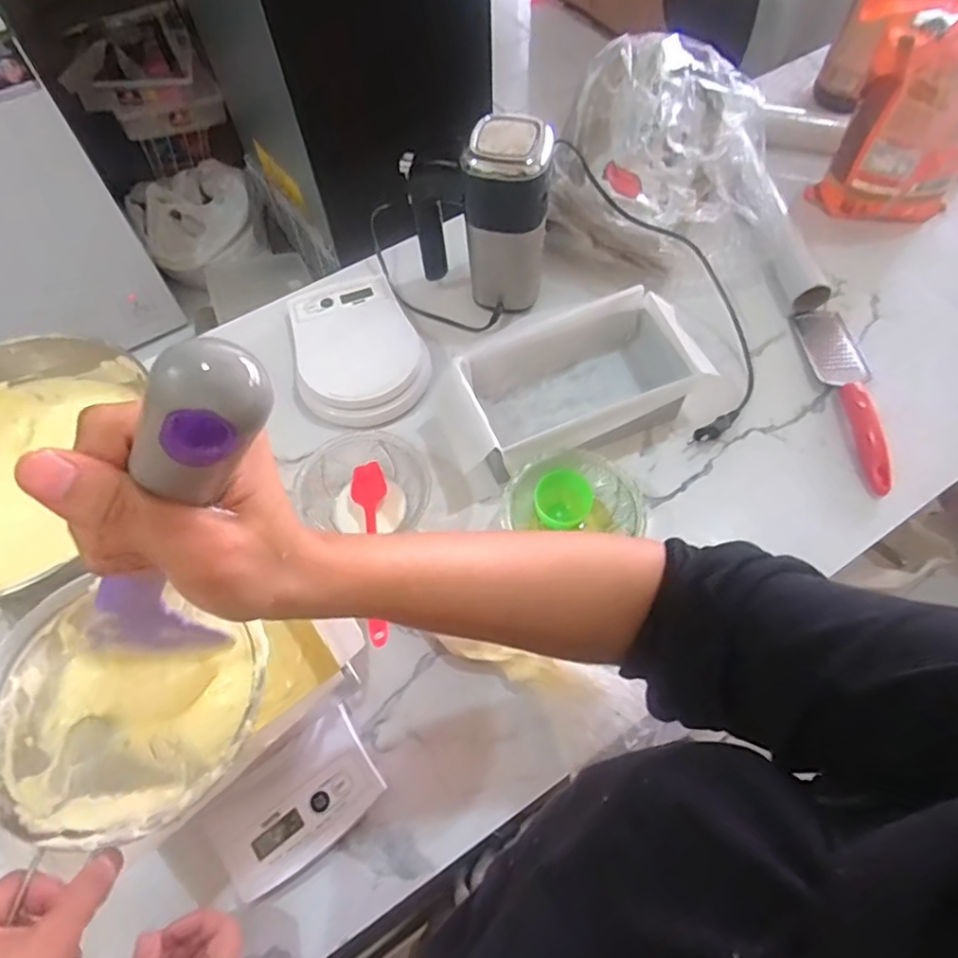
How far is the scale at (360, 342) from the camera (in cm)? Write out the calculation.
Opposite edges: (361, 276), (361, 429)
Actual span ≈ 16.9 cm
Span in pixels = 429 - 276 = 153 px
Focal length ≈ 610 px
Distance = focal length · actual span / span in pixels = 610 · 16.9 / 153 = 67.4 cm
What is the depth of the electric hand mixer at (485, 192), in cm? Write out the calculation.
Opposite edges: (489, 114), (489, 310)
Actual span ≈ 20.5 cm
Span in pixels = 310 - 114 = 196 px
Distance = focal length · actual span / span in pixels = 610 · 20.5 / 196 = 63.8 cm
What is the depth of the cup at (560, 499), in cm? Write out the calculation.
Opposite edges: (564, 468), (564, 531)
Actual span ≈ 6.0 cm
Span in pixels = 531 - 468 = 63 px
Distance = focal length · actual span / span in pixels = 610 · 6.0 / 63 = 58.1 cm
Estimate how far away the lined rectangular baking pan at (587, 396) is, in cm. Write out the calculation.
Opposite edges: (452, 443), (710, 361)
Actual span ≈ 27.4 cm
Span in pixels = √((710 - 452)² + (443 - 361)²) = 271 px
Distance = focal length · actual span / span in pixels = 610 · 27.4 / 271 = 61.7 cm
